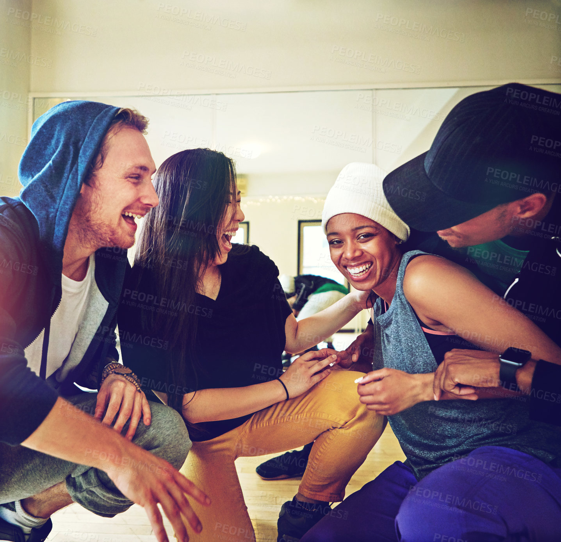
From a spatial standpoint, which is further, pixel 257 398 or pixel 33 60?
pixel 33 60

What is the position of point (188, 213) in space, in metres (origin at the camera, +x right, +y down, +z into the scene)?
(-0.27, -0.17, 1.20)

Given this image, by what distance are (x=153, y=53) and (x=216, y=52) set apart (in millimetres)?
302

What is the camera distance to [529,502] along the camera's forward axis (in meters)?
0.90

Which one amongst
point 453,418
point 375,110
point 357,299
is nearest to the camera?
point 453,418

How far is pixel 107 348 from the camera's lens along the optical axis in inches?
48.1

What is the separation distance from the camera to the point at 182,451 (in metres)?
1.14

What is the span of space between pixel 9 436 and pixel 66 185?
0.57 m

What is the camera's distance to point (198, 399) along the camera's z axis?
120 cm

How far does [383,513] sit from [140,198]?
43.6 inches

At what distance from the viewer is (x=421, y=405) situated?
1.12 meters

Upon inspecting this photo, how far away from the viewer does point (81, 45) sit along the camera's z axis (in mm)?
1887

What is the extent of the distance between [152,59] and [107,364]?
1.46m

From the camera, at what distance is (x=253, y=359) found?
4.17ft

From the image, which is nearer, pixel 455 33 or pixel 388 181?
pixel 388 181

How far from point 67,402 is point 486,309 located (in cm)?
98

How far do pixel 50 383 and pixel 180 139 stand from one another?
997 mm

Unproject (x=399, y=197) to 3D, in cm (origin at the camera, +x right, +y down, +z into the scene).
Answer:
(34, -21, 116)

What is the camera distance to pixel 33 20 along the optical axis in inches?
71.9

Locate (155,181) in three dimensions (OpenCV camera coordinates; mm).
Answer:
(-378, -271, 1240)

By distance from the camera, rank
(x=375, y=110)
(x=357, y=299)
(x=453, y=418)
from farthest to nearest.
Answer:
(x=375, y=110) > (x=357, y=299) > (x=453, y=418)

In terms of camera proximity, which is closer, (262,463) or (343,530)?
(343,530)

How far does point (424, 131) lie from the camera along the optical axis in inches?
60.7
